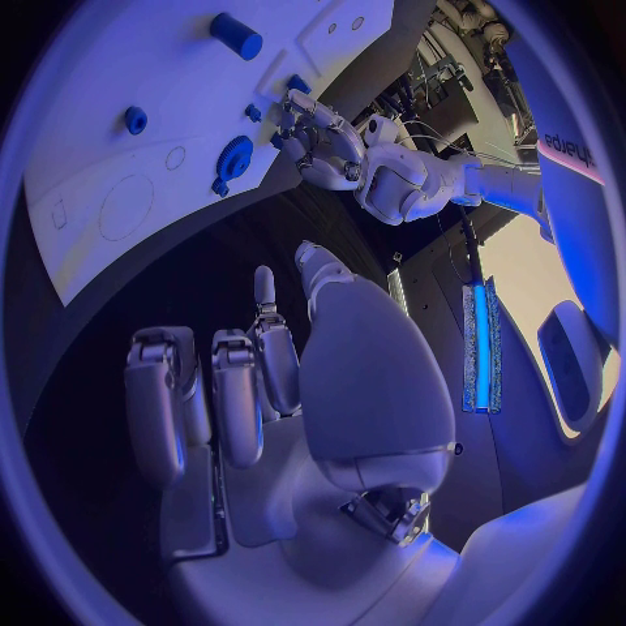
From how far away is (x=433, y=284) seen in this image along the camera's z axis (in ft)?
5.83

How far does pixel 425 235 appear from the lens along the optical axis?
7.192 feet

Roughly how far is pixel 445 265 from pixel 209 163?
97.30 inches

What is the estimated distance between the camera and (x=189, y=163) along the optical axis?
0.469 ft

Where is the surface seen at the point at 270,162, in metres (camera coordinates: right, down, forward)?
(-0.080, -0.254, 0.316)

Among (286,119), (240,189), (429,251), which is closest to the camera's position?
(286,119)

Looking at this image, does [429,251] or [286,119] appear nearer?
[286,119]

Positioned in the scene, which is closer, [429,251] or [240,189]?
[240,189]

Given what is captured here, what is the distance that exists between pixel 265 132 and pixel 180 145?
15.1cm

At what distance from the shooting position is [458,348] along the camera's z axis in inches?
48.61

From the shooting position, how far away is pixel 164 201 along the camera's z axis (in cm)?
14.7

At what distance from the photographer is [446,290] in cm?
161.2

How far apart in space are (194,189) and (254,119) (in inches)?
4.20

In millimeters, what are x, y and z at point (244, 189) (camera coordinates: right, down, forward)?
(-133, -205, 318)

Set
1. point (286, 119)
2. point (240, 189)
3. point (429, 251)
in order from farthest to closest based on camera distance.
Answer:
point (429, 251), point (240, 189), point (286, 119)

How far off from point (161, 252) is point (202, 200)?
9.9 centimetres

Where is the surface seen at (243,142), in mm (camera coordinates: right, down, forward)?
(-86, -180, 182)

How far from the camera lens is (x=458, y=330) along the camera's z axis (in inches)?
51.57

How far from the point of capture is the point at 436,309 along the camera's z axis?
1598 mm

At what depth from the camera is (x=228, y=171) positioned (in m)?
0.20

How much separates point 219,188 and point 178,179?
0.259ft

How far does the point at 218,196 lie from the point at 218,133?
0.11 meters
